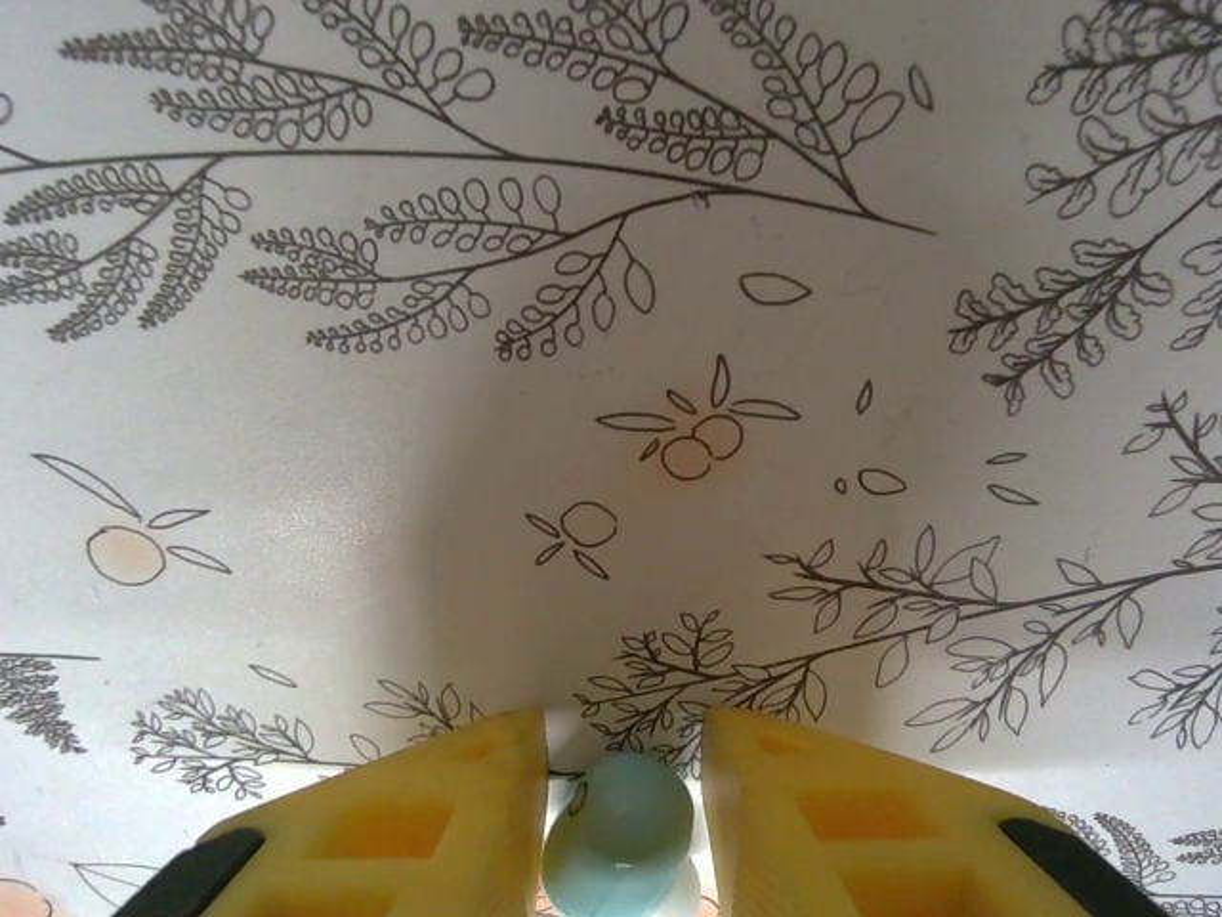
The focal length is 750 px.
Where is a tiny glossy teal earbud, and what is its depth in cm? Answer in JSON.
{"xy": [617, 845], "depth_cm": 8.4}
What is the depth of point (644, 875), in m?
0.085
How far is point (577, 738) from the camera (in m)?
0.092
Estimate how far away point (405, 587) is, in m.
0.084
